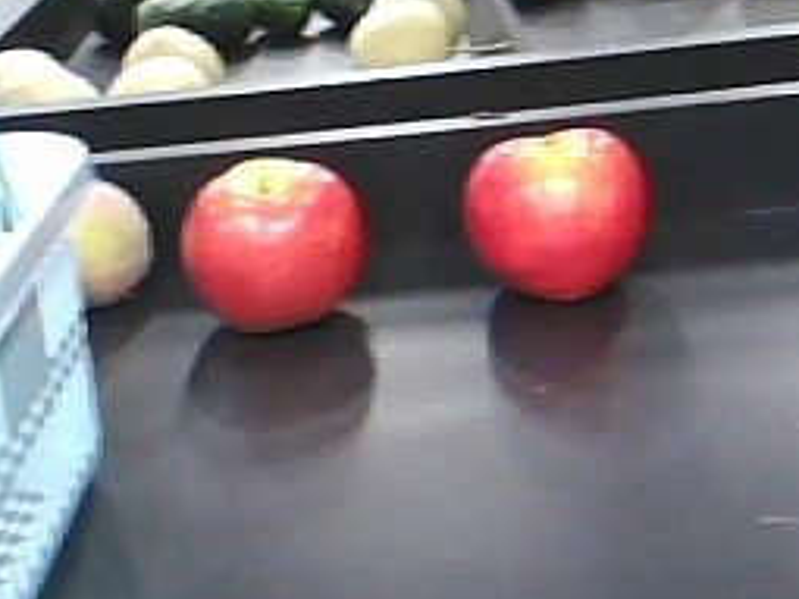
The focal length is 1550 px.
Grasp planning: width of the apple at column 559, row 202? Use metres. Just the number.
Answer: 0.098
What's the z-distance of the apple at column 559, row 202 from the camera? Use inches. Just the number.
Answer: 32.1
